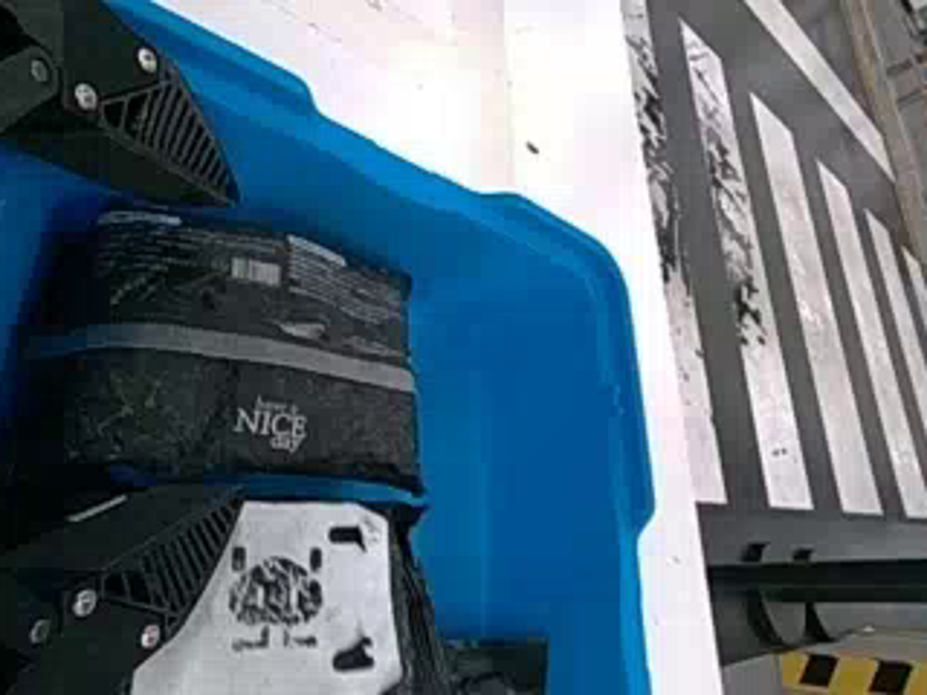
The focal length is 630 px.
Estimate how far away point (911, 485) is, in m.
3.406
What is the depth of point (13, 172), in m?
0.179
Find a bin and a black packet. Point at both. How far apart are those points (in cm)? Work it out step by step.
Bin: at (534, 430), depth: about 27.8 cm
Black packet: at (218, 357), depth: about 18.1 cm
Gap in the image plane: about 10.9 cm
Depth gap = 27.8 - 18.1 = 9.7 cm
Straight-line distance = sqrt(gap in the image plane^2 + depth gap^2) = sqrt(10.9^2 + 9.7^2) = 14.6 cm
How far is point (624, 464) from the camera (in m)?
0.256
